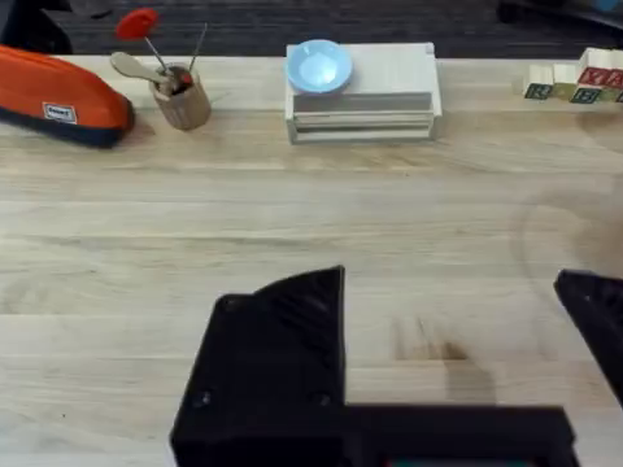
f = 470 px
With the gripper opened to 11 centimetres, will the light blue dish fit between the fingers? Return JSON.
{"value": true}

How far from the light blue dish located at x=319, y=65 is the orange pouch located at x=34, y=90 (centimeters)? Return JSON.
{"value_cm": 33.5}

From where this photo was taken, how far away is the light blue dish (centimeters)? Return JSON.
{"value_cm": 57.0}

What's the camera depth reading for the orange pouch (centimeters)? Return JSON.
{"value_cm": 55.1}

